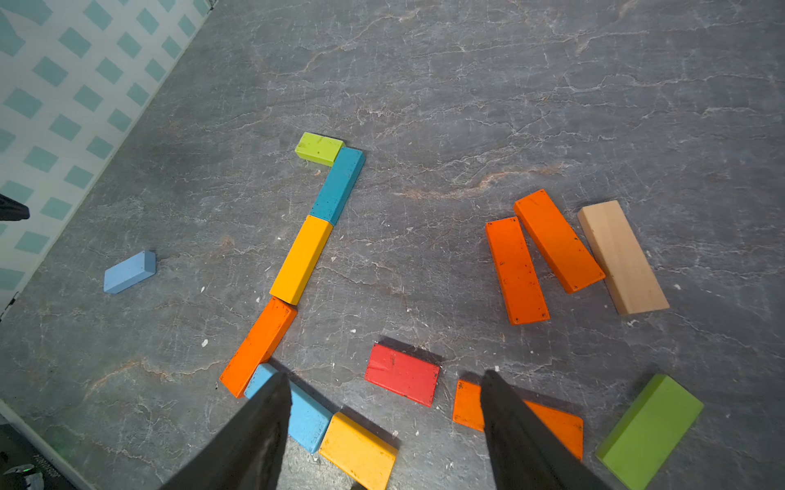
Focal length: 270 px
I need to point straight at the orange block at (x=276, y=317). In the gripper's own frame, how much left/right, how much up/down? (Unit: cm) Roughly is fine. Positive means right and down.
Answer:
(-11, 11)
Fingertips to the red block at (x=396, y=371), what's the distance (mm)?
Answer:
155
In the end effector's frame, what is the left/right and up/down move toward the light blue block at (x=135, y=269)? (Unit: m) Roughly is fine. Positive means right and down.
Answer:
(-0.32, 0.10)
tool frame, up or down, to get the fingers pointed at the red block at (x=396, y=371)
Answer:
down
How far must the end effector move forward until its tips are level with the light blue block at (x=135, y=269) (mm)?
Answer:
228
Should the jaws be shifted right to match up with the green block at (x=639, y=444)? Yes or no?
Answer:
yes
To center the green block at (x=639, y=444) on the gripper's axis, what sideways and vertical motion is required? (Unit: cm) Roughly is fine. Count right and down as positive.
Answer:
(17, 12)
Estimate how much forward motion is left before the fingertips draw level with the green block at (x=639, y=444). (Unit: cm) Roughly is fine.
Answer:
5
